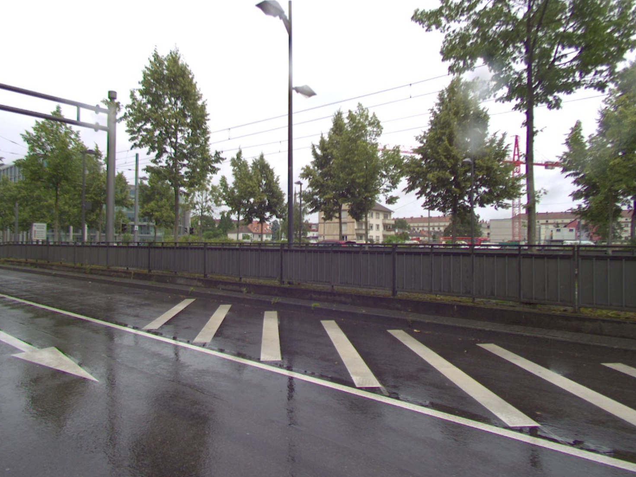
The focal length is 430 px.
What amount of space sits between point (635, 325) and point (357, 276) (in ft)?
14.1

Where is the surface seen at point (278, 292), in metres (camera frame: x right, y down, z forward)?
(-0.91, 1.18, 9.66)

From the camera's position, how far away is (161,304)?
12.6 m

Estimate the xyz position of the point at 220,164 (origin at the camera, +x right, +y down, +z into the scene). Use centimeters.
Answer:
(-294, -216, 1278)

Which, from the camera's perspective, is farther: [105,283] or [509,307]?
[105,283]

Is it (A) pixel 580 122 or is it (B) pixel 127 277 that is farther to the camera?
(A) pixel 580 122

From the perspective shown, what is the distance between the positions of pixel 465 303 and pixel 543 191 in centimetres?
212

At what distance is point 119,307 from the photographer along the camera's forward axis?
47.7 ft

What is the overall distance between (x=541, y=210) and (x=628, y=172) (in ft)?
37.7

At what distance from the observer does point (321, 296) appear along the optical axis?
29.3ft

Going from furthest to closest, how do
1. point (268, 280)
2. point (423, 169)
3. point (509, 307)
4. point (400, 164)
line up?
point (423, 169)
point (400, 164)
point (268, 280)
point (509, 307)

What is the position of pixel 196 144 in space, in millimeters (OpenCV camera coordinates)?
(-3986, -3002, 13890)

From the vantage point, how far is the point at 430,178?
28.0m

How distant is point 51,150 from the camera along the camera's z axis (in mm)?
18992

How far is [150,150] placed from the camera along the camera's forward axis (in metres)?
13.5

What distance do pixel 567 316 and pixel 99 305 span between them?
14.6 metres

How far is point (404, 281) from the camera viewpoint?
7944 millimetres

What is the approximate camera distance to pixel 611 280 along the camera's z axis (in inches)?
243

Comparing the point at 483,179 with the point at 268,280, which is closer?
the point at 268,280

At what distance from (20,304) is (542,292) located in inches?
426

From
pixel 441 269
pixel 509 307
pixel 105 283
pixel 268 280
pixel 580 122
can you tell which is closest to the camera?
pixel 509 307

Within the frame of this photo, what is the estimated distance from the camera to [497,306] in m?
7.19

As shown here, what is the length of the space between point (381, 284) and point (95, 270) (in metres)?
11.7
